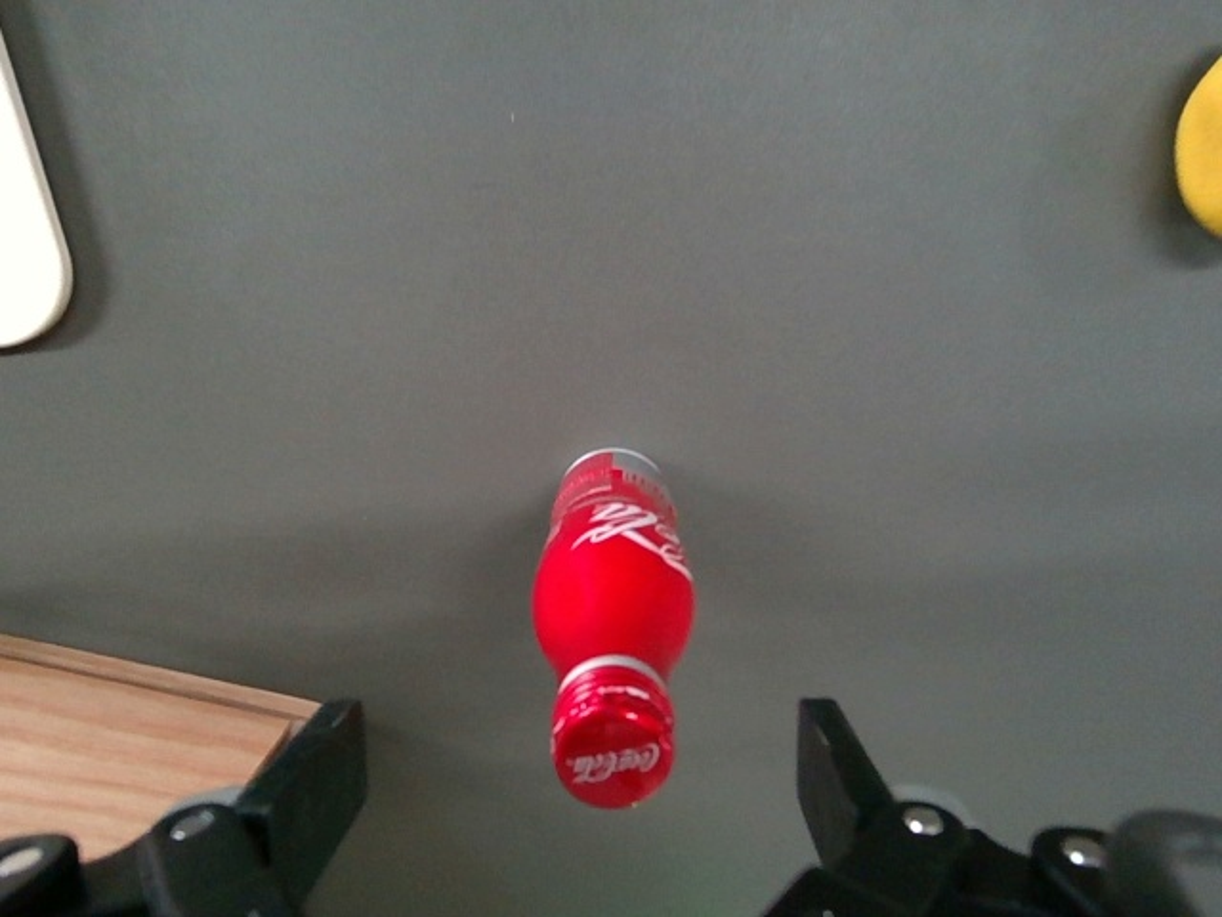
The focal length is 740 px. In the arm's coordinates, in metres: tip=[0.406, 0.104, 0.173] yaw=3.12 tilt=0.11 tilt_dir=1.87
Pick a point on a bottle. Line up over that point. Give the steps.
Bottle: pixel (613, 583)
Where the gripper would land: (575, 676)
Gap right in the image ≈ 0.010 m
Gap up in the image ≈ 0.009 m
Image right, in the arm's axes = (cos(yaw), sin(yaw)) = (cos(3.12), sin(3.12)) = (-1.000, 0.022)
Image up, in the arm's axes = (-sin(yaw), cos(yaw)) = (-0.022, -1.000)
Move = gap right × image right + gap up × image up = 0.010 × (-1.000, 0.022) + 0.009 × (-0.022, -1.000) = (-0.010, -0.009) m
Target = tip + move = (0.406, 0.104) + (-0.010, -0.009) = (0.396, 0.095) m
Distance to move = √((-0.010)² + (-0.009)²) = 0.013 m
Lined up already (within 0.02 m)? 0.013 < 0.02, so yes
